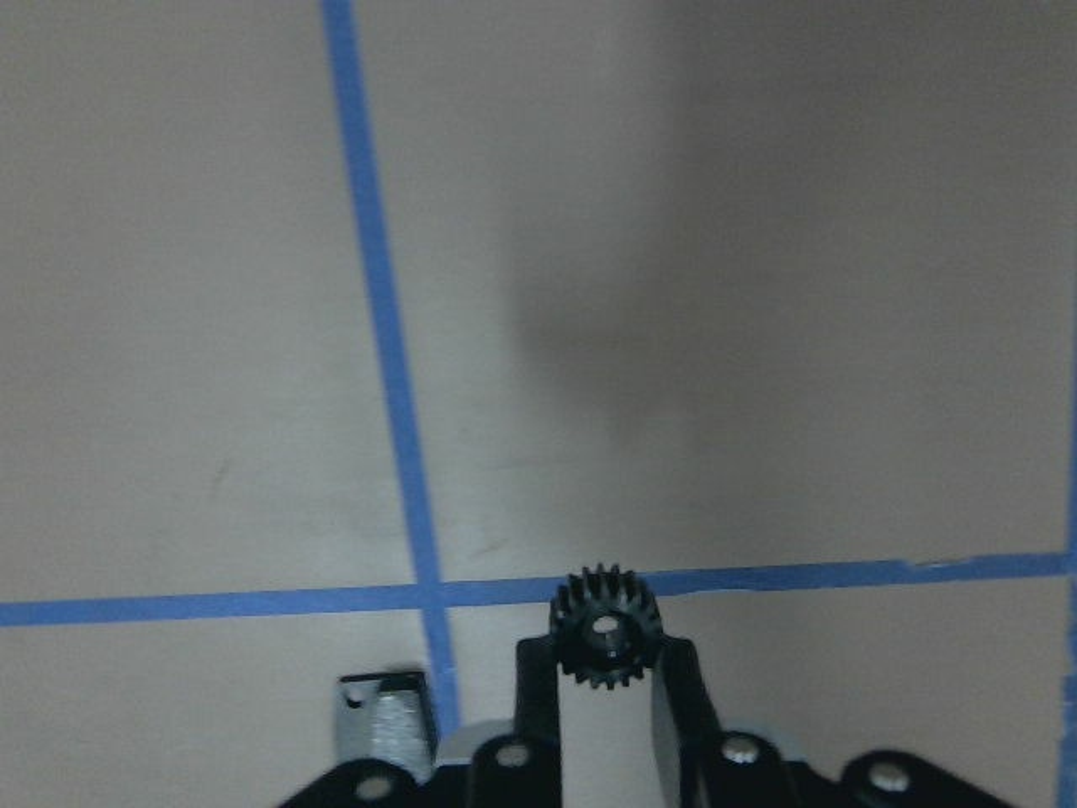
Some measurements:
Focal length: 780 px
What width must the gripper clear to close on the small black toothed bearing gear? Report lengths in cm. A rough figure will do.
=> 2 cm
Depth reading at the small black toothed bearing gear? Report lengths in cm. A rough figure will do.
=> 16 cm
